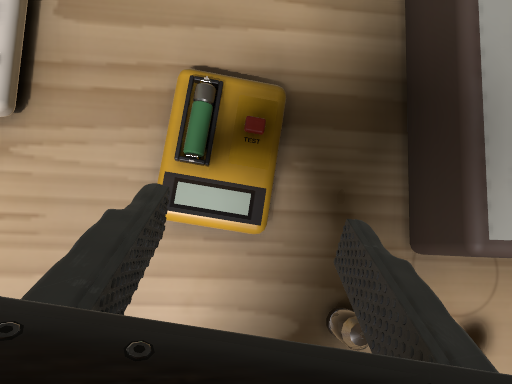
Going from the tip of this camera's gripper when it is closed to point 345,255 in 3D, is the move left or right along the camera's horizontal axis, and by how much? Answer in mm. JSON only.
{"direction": "right", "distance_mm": 40}

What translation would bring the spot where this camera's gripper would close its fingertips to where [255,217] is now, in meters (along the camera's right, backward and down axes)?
(0.000, -0.088, 0.002)

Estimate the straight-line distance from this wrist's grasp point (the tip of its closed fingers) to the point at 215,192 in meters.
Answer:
0.09

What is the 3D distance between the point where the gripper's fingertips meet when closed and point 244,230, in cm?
9.1

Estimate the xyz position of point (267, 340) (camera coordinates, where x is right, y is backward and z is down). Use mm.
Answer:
(2, -73, 27)

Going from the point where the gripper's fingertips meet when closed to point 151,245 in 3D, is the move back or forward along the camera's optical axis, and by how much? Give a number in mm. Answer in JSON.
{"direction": "back", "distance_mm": 32}

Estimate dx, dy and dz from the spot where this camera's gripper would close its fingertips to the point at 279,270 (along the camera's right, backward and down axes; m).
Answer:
(0.018, -0.110, 0.042)

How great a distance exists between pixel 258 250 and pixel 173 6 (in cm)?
20.0

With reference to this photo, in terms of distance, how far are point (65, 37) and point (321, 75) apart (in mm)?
198

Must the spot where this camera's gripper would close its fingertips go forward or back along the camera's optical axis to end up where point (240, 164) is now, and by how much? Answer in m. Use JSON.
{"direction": "forward", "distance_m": 0.092}

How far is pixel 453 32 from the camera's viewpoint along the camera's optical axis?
25.1 cm

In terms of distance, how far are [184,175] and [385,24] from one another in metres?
0.21

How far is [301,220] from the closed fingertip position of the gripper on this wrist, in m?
0.12

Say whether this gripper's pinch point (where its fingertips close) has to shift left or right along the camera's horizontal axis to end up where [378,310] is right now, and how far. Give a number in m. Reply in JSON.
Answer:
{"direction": "right", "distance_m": 0.041}

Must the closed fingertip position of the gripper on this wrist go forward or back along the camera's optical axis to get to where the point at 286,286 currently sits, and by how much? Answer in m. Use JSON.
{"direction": "forward", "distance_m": 0.109}

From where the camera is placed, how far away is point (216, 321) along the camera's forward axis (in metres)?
0.29

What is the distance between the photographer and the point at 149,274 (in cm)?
28.6

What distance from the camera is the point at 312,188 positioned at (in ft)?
1.00

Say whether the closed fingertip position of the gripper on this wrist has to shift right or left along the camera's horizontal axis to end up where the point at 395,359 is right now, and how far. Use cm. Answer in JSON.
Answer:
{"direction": "right", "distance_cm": 2.7}

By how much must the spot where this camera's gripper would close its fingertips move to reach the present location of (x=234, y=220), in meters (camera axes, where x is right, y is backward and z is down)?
(-0.014, -0.086, 0.004)
